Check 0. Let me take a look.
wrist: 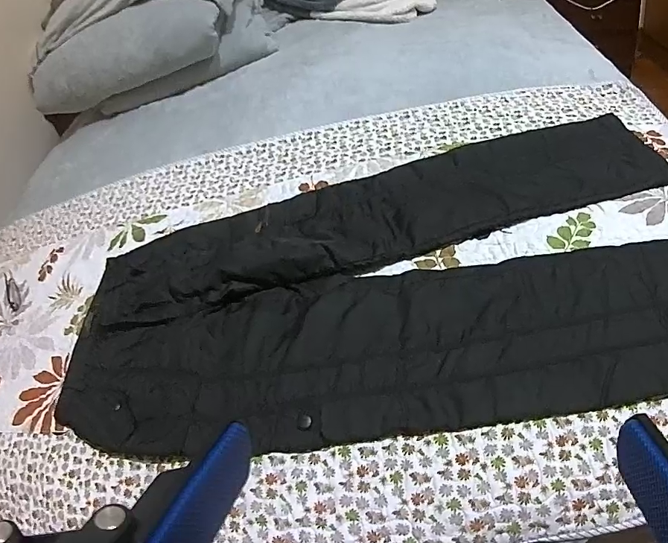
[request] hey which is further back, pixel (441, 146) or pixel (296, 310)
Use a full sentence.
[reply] Of pixel (441, 146) and pixel (296, 310), the more distant from the viewpoint is pixel (441, 146).
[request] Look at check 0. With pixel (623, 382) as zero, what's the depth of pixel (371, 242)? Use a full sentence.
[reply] Taking pixel (623, 382) as the reference, pixel (371, 242) is farther away by 235mm.
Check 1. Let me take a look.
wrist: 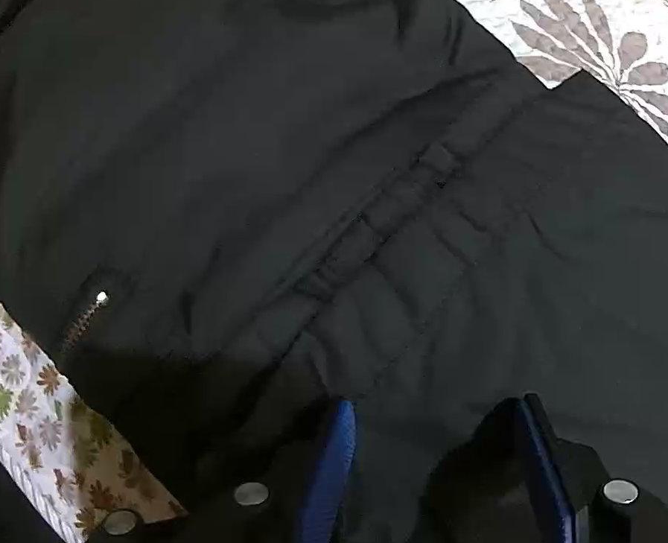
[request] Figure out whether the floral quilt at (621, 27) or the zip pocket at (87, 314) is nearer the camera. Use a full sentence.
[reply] The nearer to the camera, of the zip pocket at (87, 314) and the floral quilt at (621, 27), is the zip pocket.
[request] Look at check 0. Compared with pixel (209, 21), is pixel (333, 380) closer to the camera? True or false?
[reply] true
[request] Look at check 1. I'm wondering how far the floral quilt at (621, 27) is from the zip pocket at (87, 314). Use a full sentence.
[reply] The distance from the zip pocket at (87, 314) to the floral quilt at (621, 27) is 436mm.
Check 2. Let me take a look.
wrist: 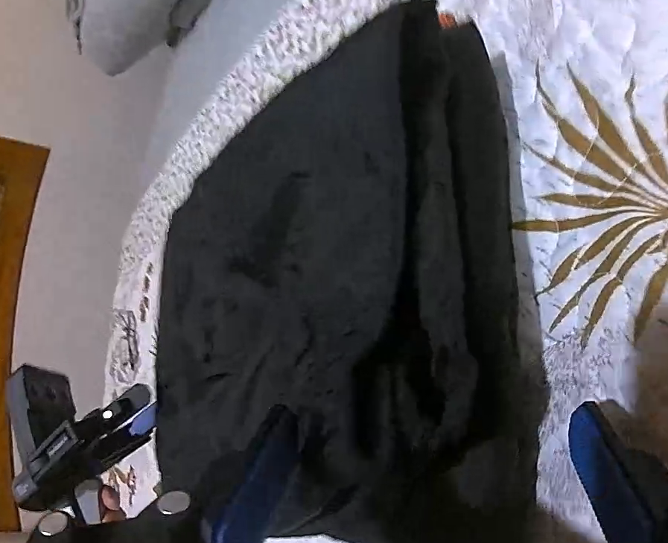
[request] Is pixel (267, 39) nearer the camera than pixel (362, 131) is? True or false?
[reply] false
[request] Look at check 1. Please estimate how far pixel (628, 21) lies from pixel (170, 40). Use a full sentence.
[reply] Measured point to point, pixel (628, 21) and pixel (170, 40) are 385mm apart.
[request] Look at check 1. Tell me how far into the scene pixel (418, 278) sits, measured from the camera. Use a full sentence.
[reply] Seen from the camera, pixel (418, 278) lies at a depth of 143mm.
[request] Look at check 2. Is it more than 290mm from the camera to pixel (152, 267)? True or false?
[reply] true
